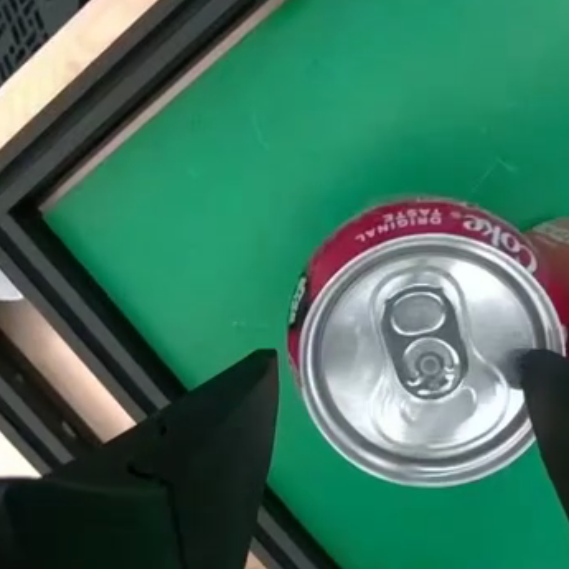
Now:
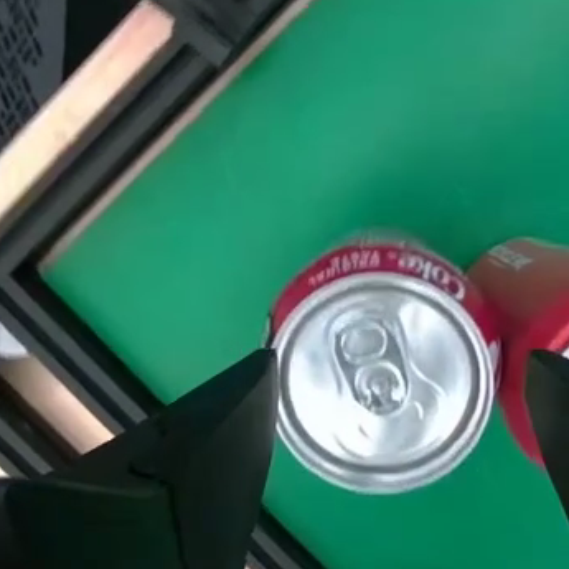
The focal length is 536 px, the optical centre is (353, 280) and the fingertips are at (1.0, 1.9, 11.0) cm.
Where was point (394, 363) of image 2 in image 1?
[450, 341]
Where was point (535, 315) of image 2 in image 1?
out of view
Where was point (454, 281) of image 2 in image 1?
[525, 250]
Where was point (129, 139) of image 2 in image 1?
[146, 75]
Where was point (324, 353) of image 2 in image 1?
[368, 324]
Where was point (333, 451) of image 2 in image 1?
[371, 437]
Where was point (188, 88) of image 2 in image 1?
[216, 22]
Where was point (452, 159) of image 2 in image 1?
[496, 126]
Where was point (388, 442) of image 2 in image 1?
[434, 431]
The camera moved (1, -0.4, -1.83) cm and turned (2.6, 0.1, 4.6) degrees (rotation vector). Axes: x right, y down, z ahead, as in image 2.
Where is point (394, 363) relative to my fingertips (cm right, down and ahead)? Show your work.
In image 1: (450, 341)
Lens distortion: small
Without the rotation = (450, 341) rotated by (-2.6, -0.1, -4.6) degrees = (455, 358)
Shift in x = 455 - 394 = 61 px
Pixels from centre = 455 - 353 = 102 px
Depth = (focal length · move right - pixels from centre · move ahead) / shift = (536 · 1 - 102 · (-1.83)) / 61 = (536 - (-186.66)) / 61 = 722.66 / 61 = 11.8 cm
Right of the camera = (x - centre x) · depth / focal length = (394 - 353) · 11.8 / 536 = 0.9 cm
Down from the camera = (y - centre y) · depth / focal length = (363 - 280) · 11.8 / 536 = 1.8 cm
From the fingertips = (right, down, depth) - fingertips = (0.9, 1.8, 11.8) - (1.0, 1.9, 11.0) = (-0.1, -0.1, 0.8) cm
Between the fingers? maybe
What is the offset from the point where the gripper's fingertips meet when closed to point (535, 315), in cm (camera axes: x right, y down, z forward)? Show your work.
In image 1: out of view, so can't triangulate
Depth by eye ≈ 14.4 cm
Right of the camera = (x - centre x) · depth / focal length = (535 - 353) · 14.4 / 536 = 4.9 cm
Down from the camera = (y - centre y) · depth / focal length = (315 - 280) · 14.4 / 536 = 0.9 cm
From the fingertips = (right, down, depth) - fingertips = (4.9, 0.9, 14.4) - (1.0, 1.9, 11.0) = (3.9, -1.0, 3.4) cm
Between the fingers? no
